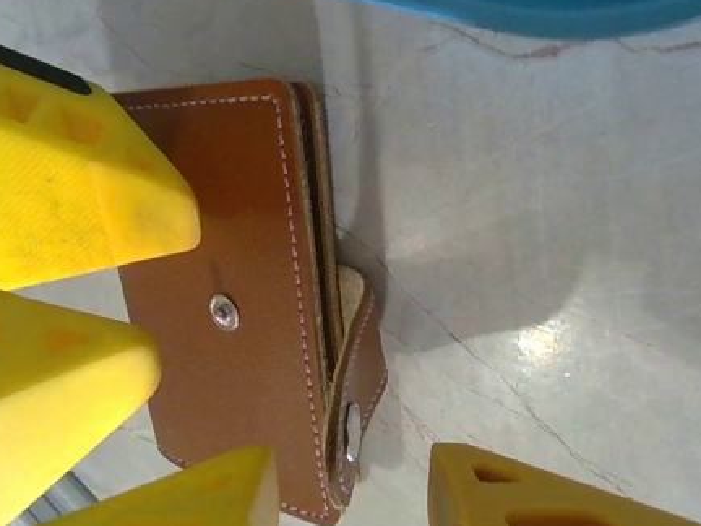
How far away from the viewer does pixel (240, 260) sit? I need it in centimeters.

14.1cm

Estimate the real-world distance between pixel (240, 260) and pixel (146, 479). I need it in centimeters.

15.3cm

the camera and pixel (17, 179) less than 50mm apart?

no

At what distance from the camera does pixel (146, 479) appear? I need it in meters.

0.254m

